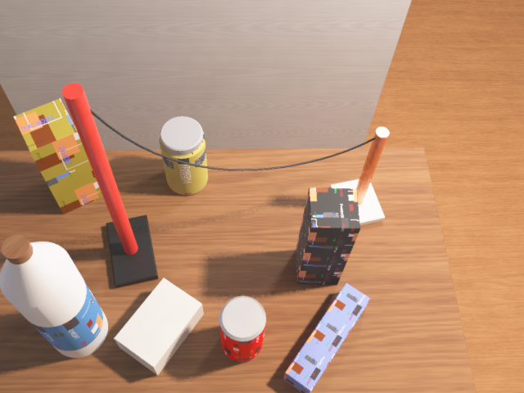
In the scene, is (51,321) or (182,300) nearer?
(51,321)

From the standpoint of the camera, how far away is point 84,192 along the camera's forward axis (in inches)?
39.39

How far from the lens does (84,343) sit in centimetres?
85.4

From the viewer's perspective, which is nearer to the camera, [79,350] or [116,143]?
[79,350]

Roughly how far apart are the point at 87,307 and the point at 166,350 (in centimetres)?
13.8

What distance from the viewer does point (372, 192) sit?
1049 mm

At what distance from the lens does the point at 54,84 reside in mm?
1409

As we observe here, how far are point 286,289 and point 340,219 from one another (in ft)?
0.721

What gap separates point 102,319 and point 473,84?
174.1 cm

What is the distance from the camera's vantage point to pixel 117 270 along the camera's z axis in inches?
37.56

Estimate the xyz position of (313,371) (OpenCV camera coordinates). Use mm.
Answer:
(77, 260, 859)

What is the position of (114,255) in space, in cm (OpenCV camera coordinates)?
(-24.8, 9.8, 96.8)

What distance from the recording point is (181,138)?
0.936 meters

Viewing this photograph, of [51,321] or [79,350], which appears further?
[79,350]

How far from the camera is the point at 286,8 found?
1230 mm

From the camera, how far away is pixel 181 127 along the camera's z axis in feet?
3.108

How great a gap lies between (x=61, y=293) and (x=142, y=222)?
30.7 centimetres
